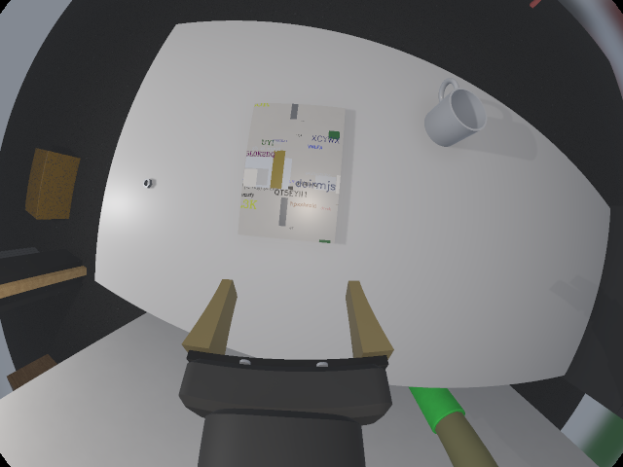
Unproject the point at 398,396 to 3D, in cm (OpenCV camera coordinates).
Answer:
(27.0, 50.5, 58.0)

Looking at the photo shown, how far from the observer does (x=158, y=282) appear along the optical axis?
370 millimetres

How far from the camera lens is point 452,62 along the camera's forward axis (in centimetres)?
94.2

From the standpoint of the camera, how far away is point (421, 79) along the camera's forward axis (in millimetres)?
343

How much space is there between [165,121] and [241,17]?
3.979 feet

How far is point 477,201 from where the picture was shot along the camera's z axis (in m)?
0.355

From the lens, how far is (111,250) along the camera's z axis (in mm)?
368

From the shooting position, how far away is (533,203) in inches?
13.89

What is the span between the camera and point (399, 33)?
0.937 m

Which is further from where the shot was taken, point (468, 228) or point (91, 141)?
point (91, 141)

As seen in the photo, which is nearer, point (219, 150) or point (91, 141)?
point (219, 150)

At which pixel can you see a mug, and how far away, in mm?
(446, 121), 284 mm

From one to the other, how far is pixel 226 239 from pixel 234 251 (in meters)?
0.023

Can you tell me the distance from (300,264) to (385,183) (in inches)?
7.28

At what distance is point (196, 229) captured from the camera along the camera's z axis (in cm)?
36.3

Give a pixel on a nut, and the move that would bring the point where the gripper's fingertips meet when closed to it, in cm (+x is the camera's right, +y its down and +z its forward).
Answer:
(149, 183), offset (-27.8, -12.5, 20.5)

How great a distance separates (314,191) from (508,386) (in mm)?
1168

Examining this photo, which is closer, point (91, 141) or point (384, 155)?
point (384, 155)

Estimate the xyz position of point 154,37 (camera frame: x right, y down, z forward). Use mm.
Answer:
(-1052, -1313, 944)
